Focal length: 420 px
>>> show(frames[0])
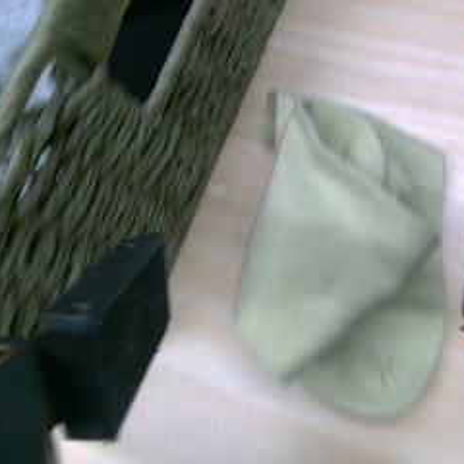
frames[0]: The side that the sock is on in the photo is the right.
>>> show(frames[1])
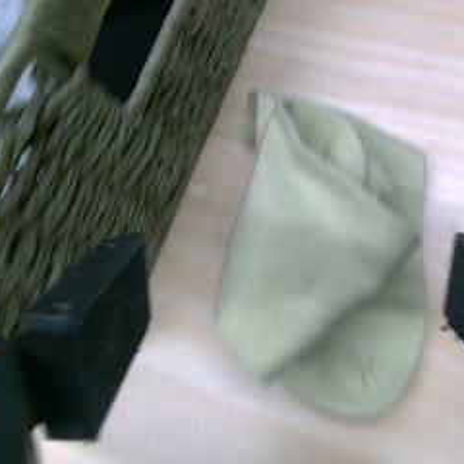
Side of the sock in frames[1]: right.
